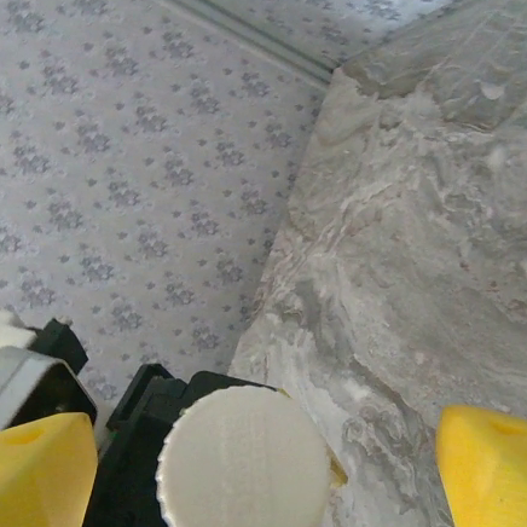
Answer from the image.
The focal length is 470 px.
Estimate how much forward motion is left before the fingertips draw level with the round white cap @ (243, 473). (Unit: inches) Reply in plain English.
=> In the pointing direction, the distance still to close between the jaws and the round white cap @ (243, 473) is 0.3 in.
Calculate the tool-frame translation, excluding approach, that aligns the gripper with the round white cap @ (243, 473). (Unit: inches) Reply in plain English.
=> Aligning the claw with the round white cap @ (243, 473) in the end effector's frame takes 0.2 in to the left and 0.9 in down.
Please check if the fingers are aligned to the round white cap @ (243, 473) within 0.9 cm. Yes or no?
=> No
